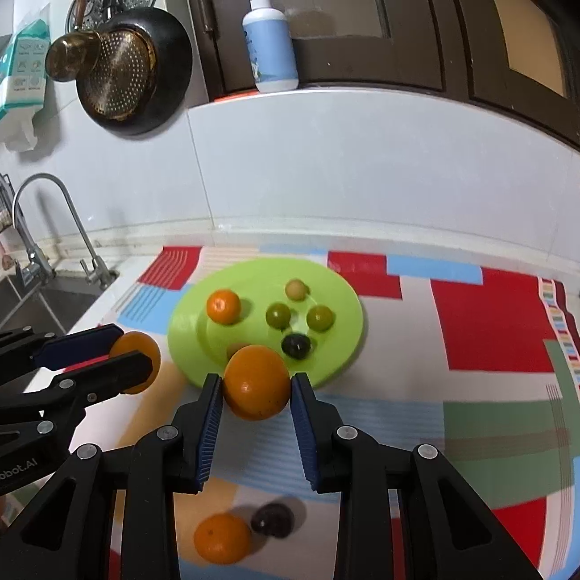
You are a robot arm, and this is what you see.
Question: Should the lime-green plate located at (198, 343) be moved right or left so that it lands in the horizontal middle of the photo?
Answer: right

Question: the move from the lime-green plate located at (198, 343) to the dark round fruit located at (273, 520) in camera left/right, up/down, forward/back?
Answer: 7.4 centimeters right, 10.3 centimeters down, 15.3 centimeters back

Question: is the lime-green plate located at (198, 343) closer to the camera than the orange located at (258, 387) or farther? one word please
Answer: farther

